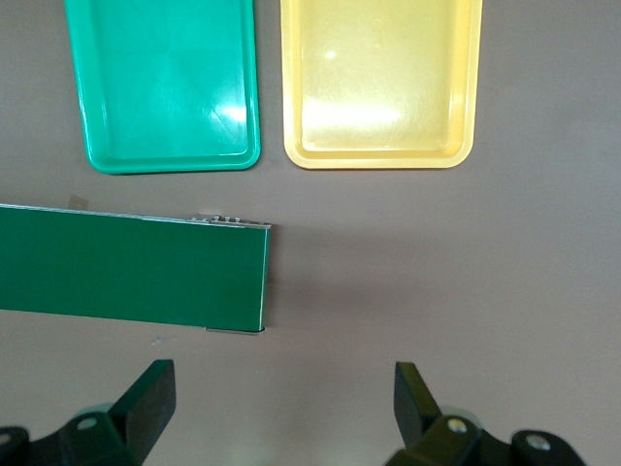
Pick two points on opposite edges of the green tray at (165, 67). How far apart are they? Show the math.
Real size ~ 24.9 cm
Opposite edges: (77, 87), (255, 81)
Size in pixels = sqrt((255 - 77)**2 + (87 - 81)**2) = 178 px
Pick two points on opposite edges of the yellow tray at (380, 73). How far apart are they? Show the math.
Real size ~ 26.3 cm
Opposite edges: (283, 84), (475, 84)
Size in pixels = 475 - 283 = 192 px
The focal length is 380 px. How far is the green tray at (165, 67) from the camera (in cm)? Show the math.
Distance from the camera = focal length * real size / size in pixels = 380 * 24.9 / 178 = 53.2 cm
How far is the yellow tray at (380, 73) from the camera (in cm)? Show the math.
Distance from the camera = focal length * real size / size in pixels = 380 * 26.3 / 192 = 52.1 cm
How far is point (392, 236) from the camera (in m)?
0.573
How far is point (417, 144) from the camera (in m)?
0.549
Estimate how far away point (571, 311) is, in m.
0.591
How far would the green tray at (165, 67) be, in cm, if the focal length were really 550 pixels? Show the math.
Distance from the camera = focal length * real size / size in pixels = 550 * 24.9 / 178 = 76.9 cm
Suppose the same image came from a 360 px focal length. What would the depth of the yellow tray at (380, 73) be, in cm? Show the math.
Distance from the camera = focal length * real size / size in pixels = 360 * 26.3 / 192 = 49.3 cm
